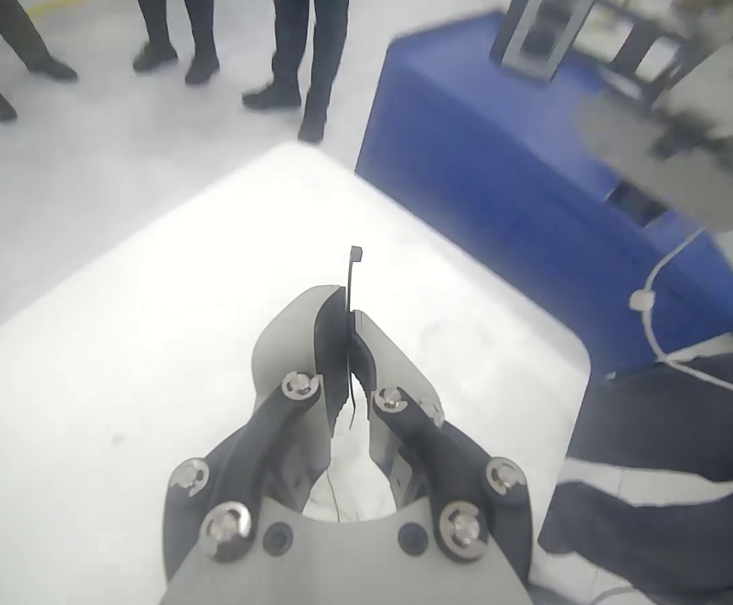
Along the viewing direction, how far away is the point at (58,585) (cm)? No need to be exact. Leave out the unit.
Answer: 22
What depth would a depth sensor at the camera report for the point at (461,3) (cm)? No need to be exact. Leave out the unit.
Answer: 297
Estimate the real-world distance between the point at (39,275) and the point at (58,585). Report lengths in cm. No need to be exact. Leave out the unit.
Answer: 122
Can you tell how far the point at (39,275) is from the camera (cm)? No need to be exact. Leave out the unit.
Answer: 101
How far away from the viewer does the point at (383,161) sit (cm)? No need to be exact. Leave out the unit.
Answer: 59
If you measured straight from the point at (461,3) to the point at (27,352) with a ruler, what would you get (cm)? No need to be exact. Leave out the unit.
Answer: 409
